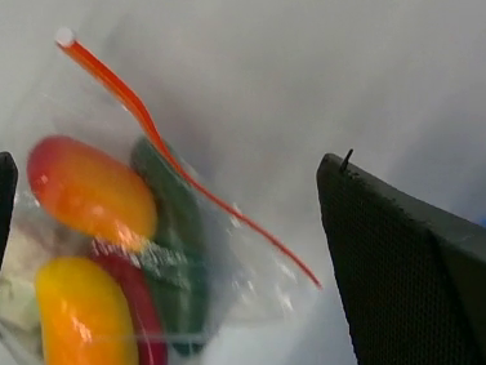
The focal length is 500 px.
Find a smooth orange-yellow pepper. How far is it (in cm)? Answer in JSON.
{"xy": [89, 345], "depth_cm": 32.7}
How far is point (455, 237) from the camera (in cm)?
8.1
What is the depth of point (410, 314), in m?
0.09
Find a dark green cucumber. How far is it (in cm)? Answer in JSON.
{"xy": [173, 261], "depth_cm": 36.8}
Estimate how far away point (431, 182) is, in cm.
35.4
